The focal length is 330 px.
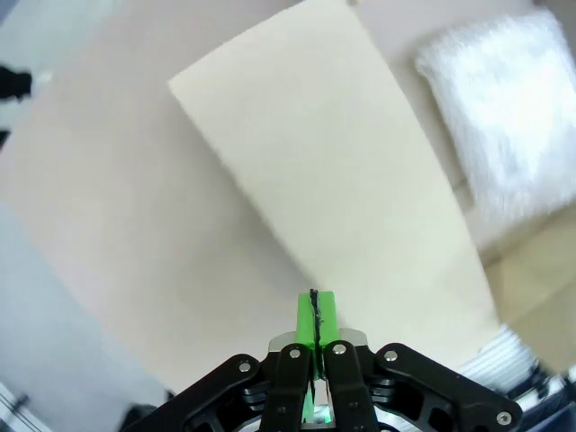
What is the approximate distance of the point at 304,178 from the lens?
19.4 centimetres

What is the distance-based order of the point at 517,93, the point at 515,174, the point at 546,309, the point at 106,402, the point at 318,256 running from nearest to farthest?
1. the point at 318,256
2. the point at 546,309
3. the point at 517,93
4. the point at 515,174
5. the point at 106,402

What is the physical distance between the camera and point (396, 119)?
7.64 inches

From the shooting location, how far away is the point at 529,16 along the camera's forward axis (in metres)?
0.236

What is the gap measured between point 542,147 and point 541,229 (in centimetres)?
11.1

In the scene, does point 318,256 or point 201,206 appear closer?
point 318,256

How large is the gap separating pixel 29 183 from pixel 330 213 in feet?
1.314

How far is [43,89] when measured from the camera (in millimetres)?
293

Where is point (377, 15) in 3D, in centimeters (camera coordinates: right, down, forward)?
(8.7, -19.3, 25.8)

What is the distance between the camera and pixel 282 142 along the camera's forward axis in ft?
0.614

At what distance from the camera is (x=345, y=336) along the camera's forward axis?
0.119 meters

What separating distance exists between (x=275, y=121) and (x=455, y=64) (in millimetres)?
220

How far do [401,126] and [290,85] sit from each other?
7.6 centimetres

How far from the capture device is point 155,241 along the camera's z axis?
36.2 centimetres

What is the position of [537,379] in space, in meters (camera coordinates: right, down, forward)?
(0.689, 0.437, 0.618)

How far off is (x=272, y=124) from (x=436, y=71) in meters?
0.203

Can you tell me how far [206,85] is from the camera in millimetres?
173

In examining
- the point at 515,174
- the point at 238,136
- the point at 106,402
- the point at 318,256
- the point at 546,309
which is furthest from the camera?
the point at 106,402

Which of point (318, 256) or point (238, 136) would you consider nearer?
point (238, 136)

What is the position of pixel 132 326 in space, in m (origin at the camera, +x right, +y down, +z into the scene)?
(-0.220, 0.153, 0.416)

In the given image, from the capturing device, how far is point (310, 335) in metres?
0.118

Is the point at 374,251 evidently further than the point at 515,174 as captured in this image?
No

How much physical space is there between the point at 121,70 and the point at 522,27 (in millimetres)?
440
